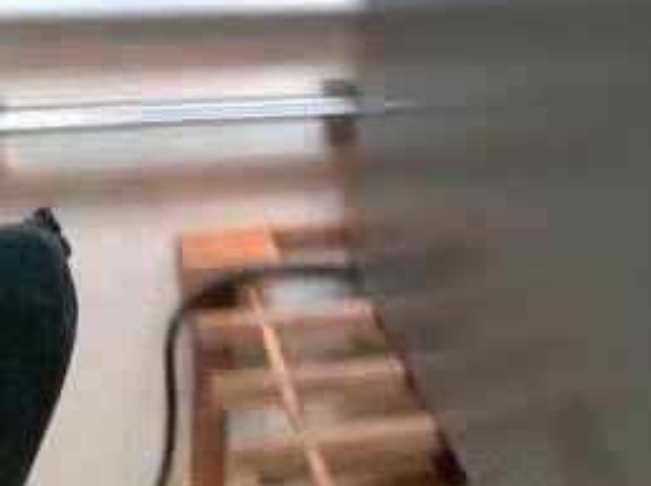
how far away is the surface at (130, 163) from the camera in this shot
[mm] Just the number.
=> 544
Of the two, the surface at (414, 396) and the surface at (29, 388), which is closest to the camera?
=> surface at (29, 388)
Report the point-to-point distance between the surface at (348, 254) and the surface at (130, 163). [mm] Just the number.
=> 125
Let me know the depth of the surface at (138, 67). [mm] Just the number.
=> 514
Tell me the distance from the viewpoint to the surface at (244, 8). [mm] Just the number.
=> 508
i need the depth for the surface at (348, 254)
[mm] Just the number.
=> 542
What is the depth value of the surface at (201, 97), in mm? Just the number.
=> 535
